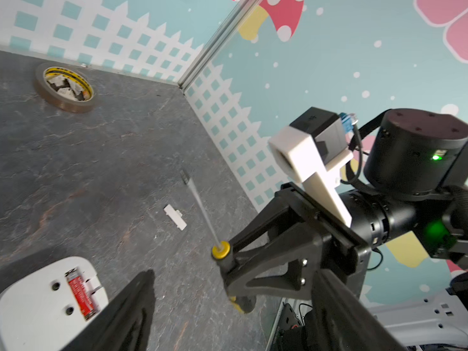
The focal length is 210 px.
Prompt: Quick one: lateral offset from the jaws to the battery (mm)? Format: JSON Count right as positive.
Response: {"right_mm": -186}

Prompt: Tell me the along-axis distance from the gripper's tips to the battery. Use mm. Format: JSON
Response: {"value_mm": 107}

